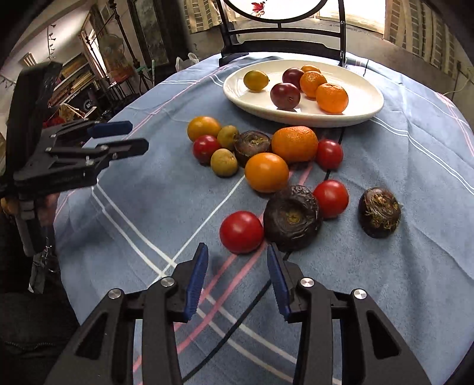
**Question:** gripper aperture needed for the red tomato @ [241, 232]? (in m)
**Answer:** 0.031 meters wide.

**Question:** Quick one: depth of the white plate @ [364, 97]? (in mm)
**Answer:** Roughly 204 millimeters.

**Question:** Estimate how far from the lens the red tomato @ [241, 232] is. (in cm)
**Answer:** 12.0 centimeters, roughly.

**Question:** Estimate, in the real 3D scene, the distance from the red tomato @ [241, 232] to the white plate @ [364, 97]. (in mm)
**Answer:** Around 287 millimeters, point to point.

